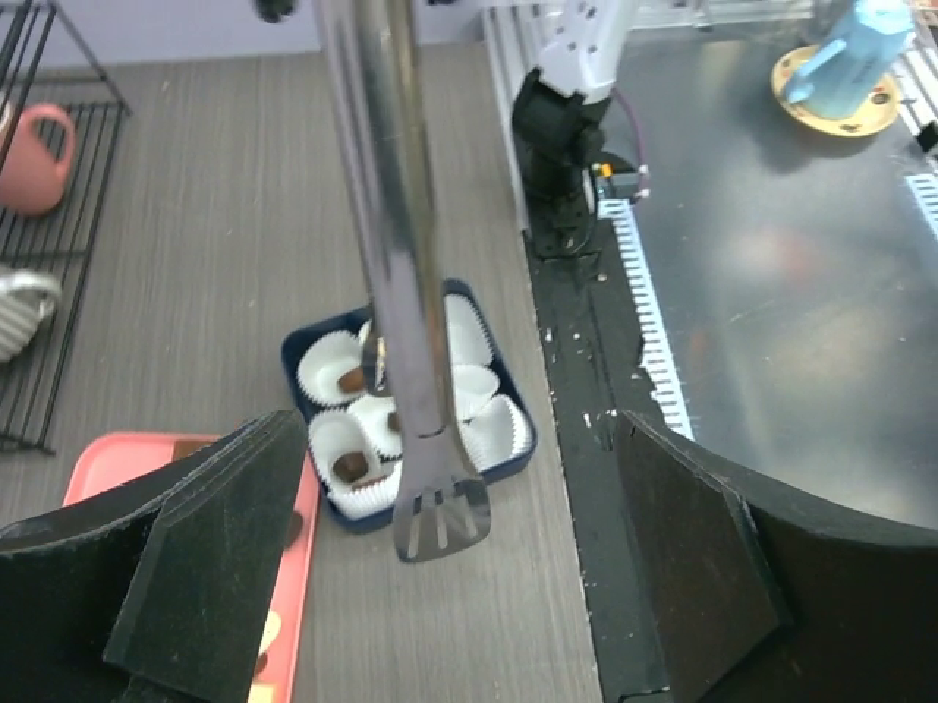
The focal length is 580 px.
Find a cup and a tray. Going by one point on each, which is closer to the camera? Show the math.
Cup: at (34, 179), depth ≈ 58.5 cm
Tray: at (119, 457), depth ≈ 52.2 cm
Depths: 52.2 < 58.5
Closer: tray
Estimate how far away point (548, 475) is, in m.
0.525
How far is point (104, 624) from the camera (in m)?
0.068
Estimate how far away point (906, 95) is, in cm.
72.9
